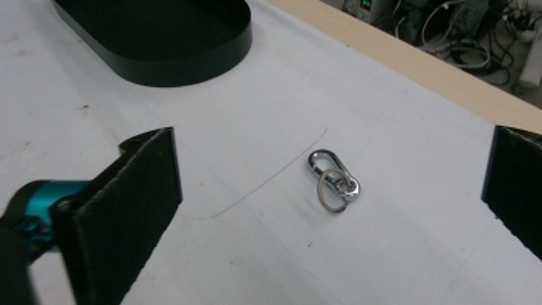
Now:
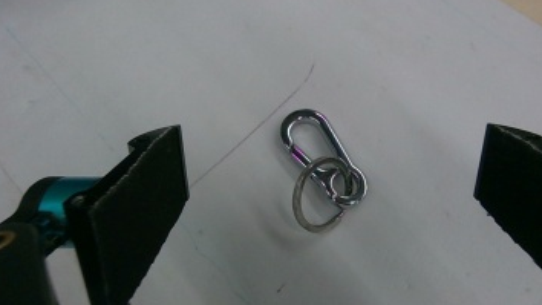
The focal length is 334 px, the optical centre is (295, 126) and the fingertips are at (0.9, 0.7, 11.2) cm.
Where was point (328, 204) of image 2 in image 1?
[337, 199]
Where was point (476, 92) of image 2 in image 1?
[428, 144]
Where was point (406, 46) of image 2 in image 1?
[382, 118]
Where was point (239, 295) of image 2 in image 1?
[286, 248]
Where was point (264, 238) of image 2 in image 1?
[299, 217]
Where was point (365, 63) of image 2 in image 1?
[357, 127]
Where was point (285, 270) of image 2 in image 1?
[313, 235]
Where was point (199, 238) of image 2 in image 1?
[261, 217]
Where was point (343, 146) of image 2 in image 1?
[346, 168]
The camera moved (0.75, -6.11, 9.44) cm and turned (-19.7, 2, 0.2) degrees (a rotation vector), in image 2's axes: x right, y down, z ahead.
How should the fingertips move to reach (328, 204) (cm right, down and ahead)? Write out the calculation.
Match in image 1: (337, 199)
Lens distortion: small
Corrected for the turn = (337, 199) rotated by (19.7, -2, -0.2) degrees = (325, 83)
Shift in y = 83 - 204 = -121 px
Pixels from centre = 83 - 126 = -43 px
Depth = (focal length * move down - pixels from centre * move ahead) / shift = (334 * (-6.11) - (-43) * 9.44) / (-121) = (-2040.74 - (-405.92)) / (-121) = -1634.82 / (-121) = 13.5 cm
Right of the camera = (x - centre x) * depth / focal length = (328 - 295) * 13.5 / 334 = 1.3 cm
Down from the camera = (y - centre y) * depth / focal length = (204 - 126) * 13.5 / 334 = 3.2 cm
Offset = (right, down, depth) - fingertips = (1.3, 3.2, 13.5) - (0.9, 0.7, 11.2) = (0.4, 2.5, 2.3) cm
Between the fingers? no
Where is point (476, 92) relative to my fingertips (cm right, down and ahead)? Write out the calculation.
Match in image 1: (428, 144)
Lens distortion: small
Corrected for the turn = (428, 144) rotated by (19.7, -2, -0.2) degrees = (420, 26)
Shift in y = 26 - 92 = -66 px
Pixels from centre = 26 - 126 = -100 px
Depth = (focal length * move down - pixels from centre * move ahead) / shift = (334 * (-6.11) - (-100) * 9.44) / (-66) = (-2040.74 - (-944)) / (-66) = -1096.74 / (-66) = 16.6 cm
Right of the camera = (x - centre x) * depth / focal length = (476 - 295) * 16.6 / 334 = 9.0 cm
Down from the camera = (y - centre y) * depth / focal length = (92 - 126) * 16.6 / 334 = -1.7 cm
Offset = (right, down, depth) - fingertips = (9.0, -1.7, 16.6) - (0.9, 0.7, 11.2) = (8.1, -2.4, 5.4) cm
Between the fingers? no
